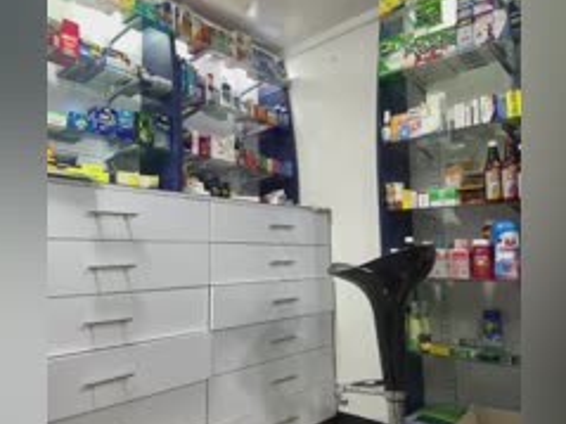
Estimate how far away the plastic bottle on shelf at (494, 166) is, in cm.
179.8
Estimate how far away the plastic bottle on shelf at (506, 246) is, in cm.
174.3
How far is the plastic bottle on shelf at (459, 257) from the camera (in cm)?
188.1
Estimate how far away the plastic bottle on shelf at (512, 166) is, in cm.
175.8
